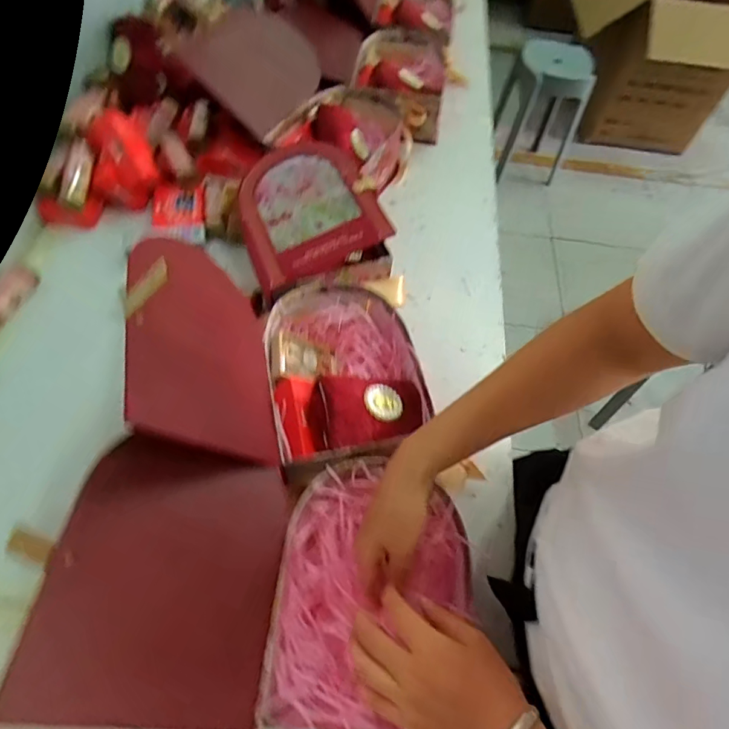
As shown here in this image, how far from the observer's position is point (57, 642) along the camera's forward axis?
319 mm

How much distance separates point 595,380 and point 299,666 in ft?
1.10

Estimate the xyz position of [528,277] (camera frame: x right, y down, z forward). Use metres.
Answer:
(0.589, -0.315, 1.726)

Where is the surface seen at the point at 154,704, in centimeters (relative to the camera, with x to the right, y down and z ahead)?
(-14.6, 23.7, 33.4)

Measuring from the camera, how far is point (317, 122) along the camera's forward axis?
2.548 ft

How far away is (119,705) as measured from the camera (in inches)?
12.70

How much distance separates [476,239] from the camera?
75.9cm

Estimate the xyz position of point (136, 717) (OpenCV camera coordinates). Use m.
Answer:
(-0.154, 0.239, 0.324)

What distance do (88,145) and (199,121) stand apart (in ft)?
0.58

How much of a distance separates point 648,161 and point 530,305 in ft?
3.53

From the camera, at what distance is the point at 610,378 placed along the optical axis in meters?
0.36

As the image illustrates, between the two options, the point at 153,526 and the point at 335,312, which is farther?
the point at 335,312

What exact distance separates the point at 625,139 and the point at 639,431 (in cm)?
226.5

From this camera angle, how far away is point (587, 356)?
0.35 meters

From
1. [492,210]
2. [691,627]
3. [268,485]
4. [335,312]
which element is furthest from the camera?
[492,210]

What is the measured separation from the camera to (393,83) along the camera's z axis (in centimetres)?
85.0

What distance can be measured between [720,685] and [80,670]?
36.3cm

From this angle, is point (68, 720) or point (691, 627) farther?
point (68, 720)

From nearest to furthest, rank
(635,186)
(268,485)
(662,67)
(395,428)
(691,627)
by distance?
(691,627) → (268,485) → (395,428) → (662,67) → (635,186)

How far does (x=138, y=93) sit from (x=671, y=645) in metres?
1.04

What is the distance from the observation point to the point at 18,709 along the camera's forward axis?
292 millimetres

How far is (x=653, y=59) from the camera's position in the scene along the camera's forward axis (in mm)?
1751

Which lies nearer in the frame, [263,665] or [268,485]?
[263,665]
